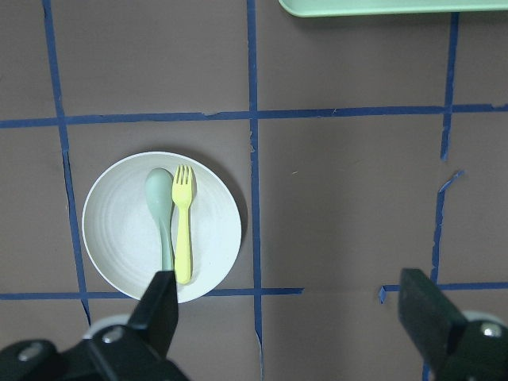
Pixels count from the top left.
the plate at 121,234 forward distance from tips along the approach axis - 31.2 centimeters
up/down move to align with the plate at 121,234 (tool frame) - Down: 8.8 centimeters
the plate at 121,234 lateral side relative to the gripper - Left
